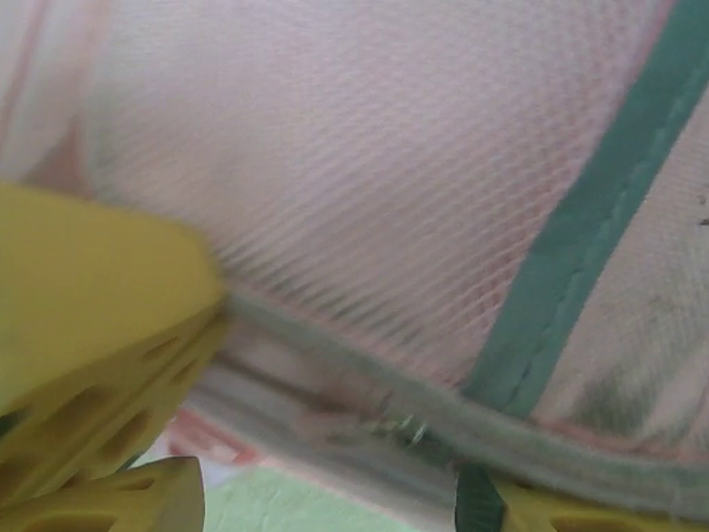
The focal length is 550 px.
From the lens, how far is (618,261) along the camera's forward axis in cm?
7.6

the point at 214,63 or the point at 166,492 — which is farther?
the point at 214,63

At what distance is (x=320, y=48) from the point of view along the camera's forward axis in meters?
0.09

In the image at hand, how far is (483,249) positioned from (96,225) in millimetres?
56

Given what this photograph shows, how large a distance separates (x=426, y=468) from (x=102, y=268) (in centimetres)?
6.1

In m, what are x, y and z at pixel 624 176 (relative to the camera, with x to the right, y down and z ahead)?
(0.036, -0.012, 0.075)

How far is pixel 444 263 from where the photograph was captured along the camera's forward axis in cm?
8.2

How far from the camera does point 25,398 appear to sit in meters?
0.06

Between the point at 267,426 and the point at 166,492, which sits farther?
the point at 267,426

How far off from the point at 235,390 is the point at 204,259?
2.8 cm

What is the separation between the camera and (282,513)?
0.21m

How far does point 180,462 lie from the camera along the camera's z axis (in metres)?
0.08

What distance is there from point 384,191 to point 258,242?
2.2 cm

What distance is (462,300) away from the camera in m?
0.08

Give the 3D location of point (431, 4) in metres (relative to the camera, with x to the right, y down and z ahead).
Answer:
(0.012, -0.040, 0.085)

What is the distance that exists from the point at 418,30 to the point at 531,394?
0.186 ft

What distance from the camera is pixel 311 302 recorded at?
88mm

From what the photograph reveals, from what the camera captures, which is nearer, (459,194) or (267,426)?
(459,194)

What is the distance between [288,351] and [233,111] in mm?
42

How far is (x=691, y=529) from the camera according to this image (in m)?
0.07

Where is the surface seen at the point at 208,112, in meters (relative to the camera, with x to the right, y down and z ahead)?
(-0.026, -0.027, 0.096)
